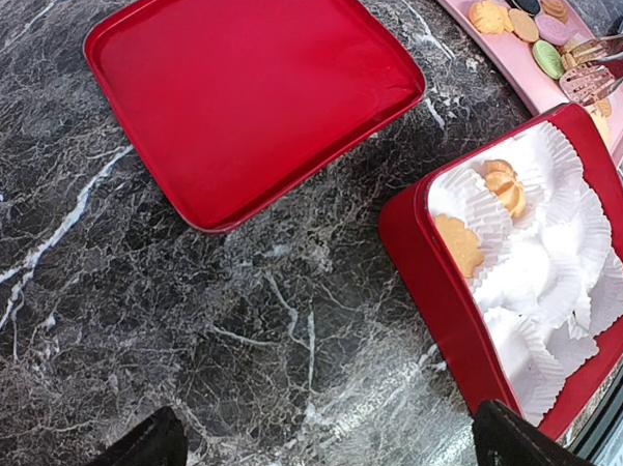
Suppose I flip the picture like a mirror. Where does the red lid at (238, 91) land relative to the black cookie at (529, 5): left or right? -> Right
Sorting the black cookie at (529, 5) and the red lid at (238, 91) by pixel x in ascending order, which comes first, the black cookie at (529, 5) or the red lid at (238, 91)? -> The red lid
